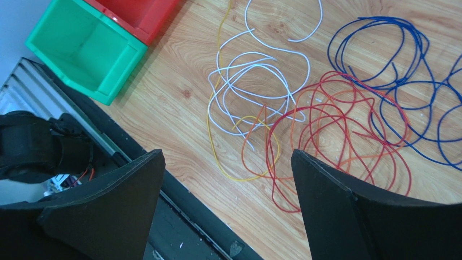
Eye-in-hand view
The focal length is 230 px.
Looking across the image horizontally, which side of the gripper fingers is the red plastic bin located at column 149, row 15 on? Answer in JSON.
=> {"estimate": "left"}
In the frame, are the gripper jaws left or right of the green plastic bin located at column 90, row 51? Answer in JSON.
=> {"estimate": "right"}
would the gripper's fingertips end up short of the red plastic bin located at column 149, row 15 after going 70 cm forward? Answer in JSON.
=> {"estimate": false}
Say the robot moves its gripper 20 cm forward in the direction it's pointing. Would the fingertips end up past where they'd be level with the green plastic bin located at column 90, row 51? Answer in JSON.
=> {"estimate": false}
